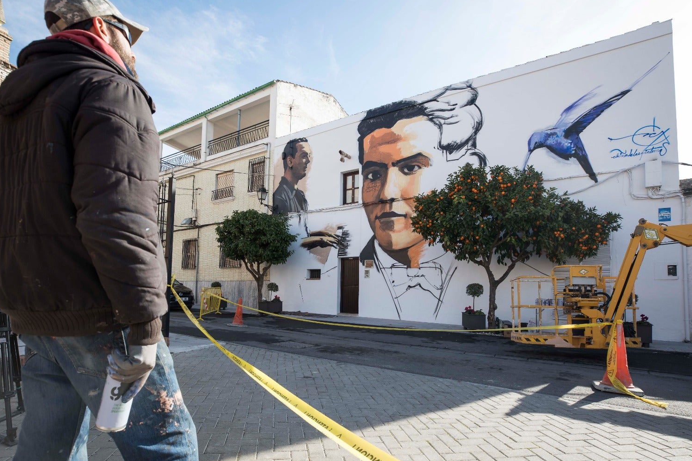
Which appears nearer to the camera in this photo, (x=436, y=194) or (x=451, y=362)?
(x=451, y=362)

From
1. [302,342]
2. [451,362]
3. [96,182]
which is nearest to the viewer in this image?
[96,182]

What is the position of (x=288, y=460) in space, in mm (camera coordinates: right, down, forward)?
(-399, 1586, 2938)

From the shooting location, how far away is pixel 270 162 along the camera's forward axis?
20.6 m

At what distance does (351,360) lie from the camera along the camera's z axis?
7.39 meters

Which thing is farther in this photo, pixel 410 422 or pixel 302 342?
pixel 302 342

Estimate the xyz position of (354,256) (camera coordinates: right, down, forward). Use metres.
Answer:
(0.34, 1.02, 17.18)

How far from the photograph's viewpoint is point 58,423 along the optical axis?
1.52 m

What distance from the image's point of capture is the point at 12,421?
10.6 feet

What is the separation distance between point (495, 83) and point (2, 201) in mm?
14940

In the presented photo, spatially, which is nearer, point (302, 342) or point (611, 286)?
point (302, 342)

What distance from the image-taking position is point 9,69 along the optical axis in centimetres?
940

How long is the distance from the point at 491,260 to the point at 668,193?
15.6ft

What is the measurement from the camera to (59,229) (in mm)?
1401

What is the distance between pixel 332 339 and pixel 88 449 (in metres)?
7.36

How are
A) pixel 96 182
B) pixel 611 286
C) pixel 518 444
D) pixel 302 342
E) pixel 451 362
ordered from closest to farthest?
pixel 96 182
pixel 518 444
pixel 451 362
pixel 302 342
pixel 611 286

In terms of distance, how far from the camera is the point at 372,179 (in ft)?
55.2

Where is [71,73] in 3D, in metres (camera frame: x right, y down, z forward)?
(-0.95, -0.55, 1.49)

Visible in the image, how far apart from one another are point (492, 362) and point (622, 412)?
3016 mm

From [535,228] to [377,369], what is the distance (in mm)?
6874

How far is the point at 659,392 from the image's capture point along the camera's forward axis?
5544 mm

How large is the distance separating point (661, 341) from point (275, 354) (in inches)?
382

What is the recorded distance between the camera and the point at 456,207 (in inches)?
467
